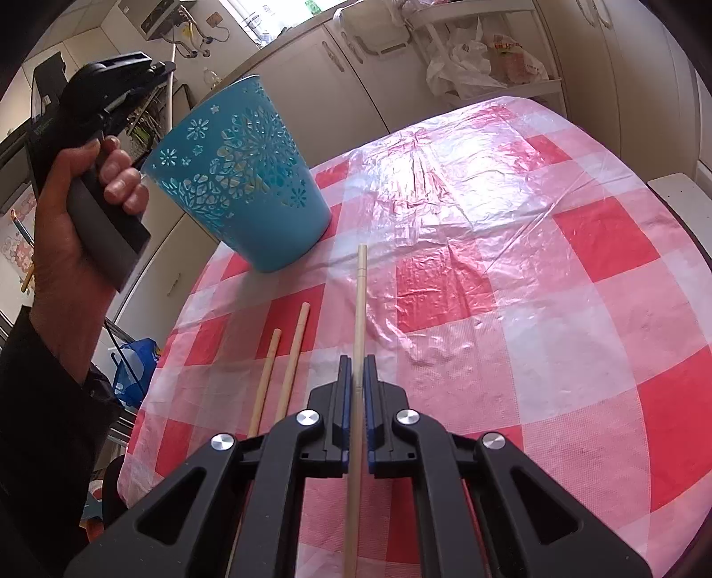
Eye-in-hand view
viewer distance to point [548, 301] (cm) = 10.9
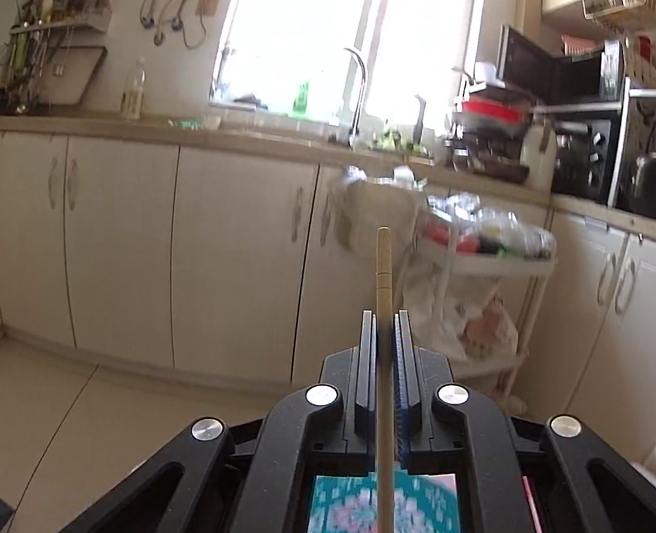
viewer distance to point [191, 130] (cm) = 85.7
